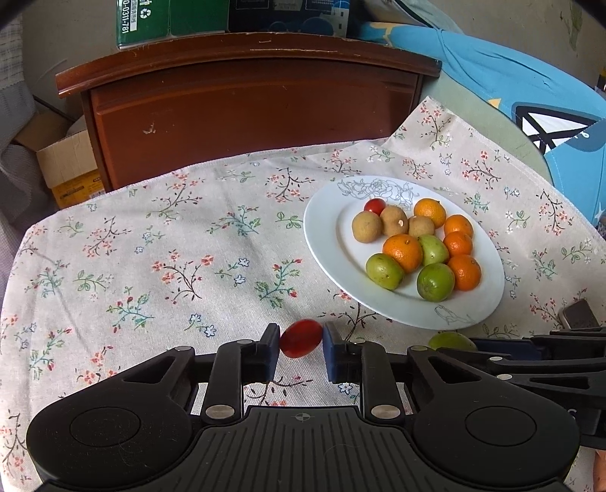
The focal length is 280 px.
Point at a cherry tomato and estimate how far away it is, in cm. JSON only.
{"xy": [301, 337], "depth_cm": 14.9}
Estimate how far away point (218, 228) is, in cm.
24.6
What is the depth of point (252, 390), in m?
0.15
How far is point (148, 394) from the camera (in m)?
0.06
